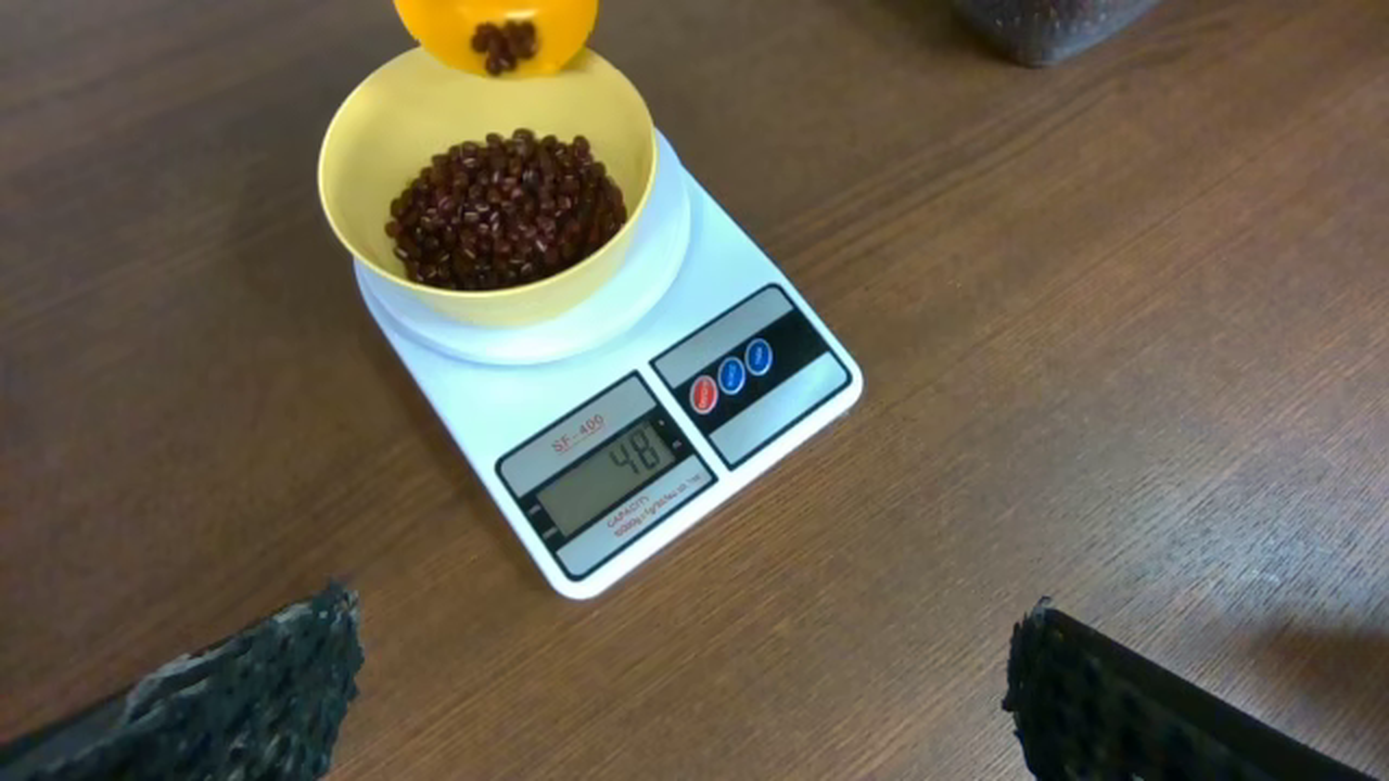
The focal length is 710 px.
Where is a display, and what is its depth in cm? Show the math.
Position in the image: (634, 456)
Edge pixels: (551, 515), (661, 437)
Apparent size = sqrt((661 - 551)**2 + (515 - 437)**2) = 135 px
True size ~ 5.2 cm
Depth = focal length * true size / apparent size = 710 * 5.2 / 135 = 27.3 cm
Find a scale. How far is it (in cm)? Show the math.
Position in the image: (623, 408)
Edge pixels: (457, 441), (753, 244)
Apparent size = sqrt((753 - 457)**2 + (441 - 244)**2) = 356 px
True size ~ 15.1 cm
Depth = focal length * true size / apparent size = 710 * 15.1 / 356 = 30.1 cm
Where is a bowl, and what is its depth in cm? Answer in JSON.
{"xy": [422, 107], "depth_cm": 28.1}
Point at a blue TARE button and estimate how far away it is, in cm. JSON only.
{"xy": [760, 350], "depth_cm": 29.8}
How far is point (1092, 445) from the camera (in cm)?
31.0
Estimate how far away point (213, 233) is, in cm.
33.2
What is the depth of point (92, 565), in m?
0.27
